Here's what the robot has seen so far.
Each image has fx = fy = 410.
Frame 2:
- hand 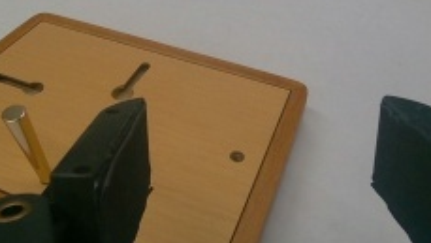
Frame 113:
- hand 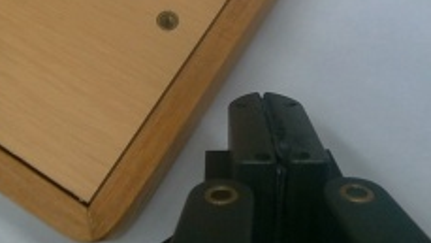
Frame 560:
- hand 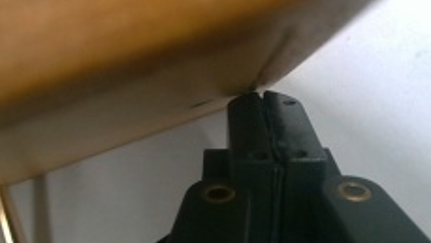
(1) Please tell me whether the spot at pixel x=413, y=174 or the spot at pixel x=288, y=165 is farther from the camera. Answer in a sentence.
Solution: That's the spot at pixel x=413, y=174.
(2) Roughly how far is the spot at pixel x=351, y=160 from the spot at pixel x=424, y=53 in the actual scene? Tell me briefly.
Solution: Approximately 50mm.
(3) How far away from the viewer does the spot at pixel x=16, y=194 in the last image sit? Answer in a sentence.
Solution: The depth is 145mm.
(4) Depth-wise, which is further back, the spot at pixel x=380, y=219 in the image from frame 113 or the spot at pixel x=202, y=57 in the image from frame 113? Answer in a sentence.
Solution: The spot at pixel x=202, y=57 in the image from frame 113 is further away.
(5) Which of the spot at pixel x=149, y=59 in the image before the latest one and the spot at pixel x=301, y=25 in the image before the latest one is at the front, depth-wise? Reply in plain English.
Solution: Should be the spot at pixel x=149, y=59 in the image before the latest one.
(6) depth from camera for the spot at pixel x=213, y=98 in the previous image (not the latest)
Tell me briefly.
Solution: 127mm from the camera.
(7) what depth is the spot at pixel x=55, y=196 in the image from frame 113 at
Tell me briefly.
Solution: 106mm or so.
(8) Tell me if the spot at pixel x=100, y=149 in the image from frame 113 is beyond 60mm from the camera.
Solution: yes
